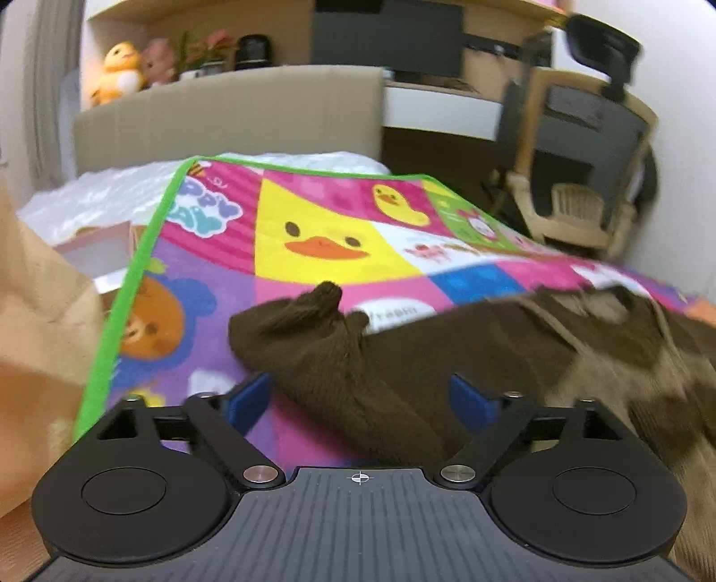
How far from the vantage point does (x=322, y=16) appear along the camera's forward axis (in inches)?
44.83

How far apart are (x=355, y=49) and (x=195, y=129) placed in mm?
778

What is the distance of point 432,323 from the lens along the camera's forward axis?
0.278 meters

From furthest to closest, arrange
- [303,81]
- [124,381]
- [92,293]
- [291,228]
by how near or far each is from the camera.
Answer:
[303,81], [291,228], [92,293], [124,381]

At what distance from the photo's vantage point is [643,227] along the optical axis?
33.22 inches

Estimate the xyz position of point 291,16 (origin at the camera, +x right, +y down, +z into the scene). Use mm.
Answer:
(-376, -1383, 1209)

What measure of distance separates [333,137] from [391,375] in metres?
1.040

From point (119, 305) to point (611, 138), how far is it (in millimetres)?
1136

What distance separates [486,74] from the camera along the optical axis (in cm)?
138.3

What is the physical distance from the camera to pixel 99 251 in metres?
0.320

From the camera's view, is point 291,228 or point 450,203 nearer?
point 291,228

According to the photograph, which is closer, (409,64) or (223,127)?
(223,127)

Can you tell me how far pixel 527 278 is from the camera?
1.200ft

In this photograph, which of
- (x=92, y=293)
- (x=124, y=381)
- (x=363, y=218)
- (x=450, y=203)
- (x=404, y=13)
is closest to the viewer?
(x=124, y=381)

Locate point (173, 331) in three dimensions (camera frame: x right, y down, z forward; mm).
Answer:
(-129, 24, 198)

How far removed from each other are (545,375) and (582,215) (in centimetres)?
88.2

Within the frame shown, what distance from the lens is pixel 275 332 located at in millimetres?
223

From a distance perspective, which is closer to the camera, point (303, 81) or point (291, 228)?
point (291, 228)

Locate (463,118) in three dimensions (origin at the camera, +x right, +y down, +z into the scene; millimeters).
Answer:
(351, -639, 1067)

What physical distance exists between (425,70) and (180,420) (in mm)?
1613

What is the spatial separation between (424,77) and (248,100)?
0.828 metres

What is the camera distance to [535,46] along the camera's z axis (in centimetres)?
116.8

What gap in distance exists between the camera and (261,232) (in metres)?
0.359
